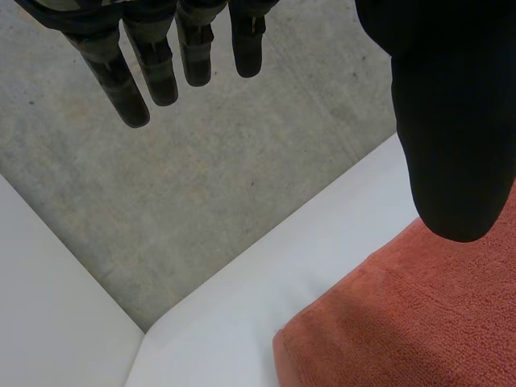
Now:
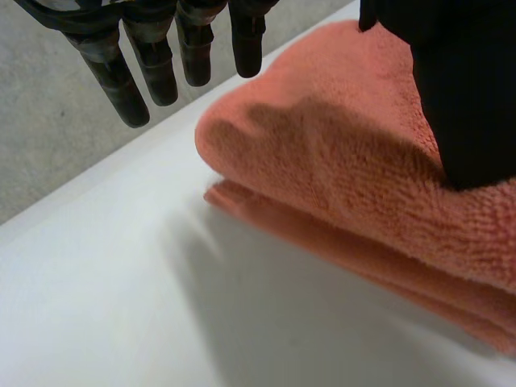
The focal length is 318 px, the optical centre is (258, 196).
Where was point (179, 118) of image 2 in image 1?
[353, 177]
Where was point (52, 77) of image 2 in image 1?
[246, 155]
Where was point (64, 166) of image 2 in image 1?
[253, 228]
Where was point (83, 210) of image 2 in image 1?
[296, 264]
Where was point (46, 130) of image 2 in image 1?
[240, 198]
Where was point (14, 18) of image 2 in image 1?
[223, 116]
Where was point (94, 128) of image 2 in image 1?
[276, 193]
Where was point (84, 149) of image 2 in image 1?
[268, 212]
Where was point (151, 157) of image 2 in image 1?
[346, 213]
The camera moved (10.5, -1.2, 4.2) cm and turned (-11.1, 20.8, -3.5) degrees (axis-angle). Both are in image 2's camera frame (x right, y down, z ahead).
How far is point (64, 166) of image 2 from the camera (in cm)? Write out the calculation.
In image 1: (253, 228)
Lens distortion: small
Corrected for the turn = (253, 228) rotated by (11.1, -20.8, 3.5) degrees = (131, 161)
Parallax in x = 131 − 64 = 67 px
Pixels from centre = 131 − 258 = -127 px
Depth = (focal length × move right − pixels from centre × move ahead) ÷ parallax = (318 × 10.5 − (-127) × 4.2) ÷ 67 = (3339 − (-533.4)) ÷ 67 = 3872.4 ÷ 67 = 57.8 cm
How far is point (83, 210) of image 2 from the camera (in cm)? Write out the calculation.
In image 1: (296, 264)
Lens distortion: small
Corrected for the turn = (296, 264) rotated by (11.1, -20.8, 3.5) degrees = (177, 200)
Parallax in x = 177 − 83 = 94 px
Pixels from centre = 177 − 258 = -81 px
Depth = (focal length × move right − pixels from centre × move ahead) ÷ parallax = (318 × 10.5 − (-81) × 4.2) ÷ 94 = (3339 − (-340.2)) ÷ 94 = 3679.2 ÷ 94 = 39.1 cm
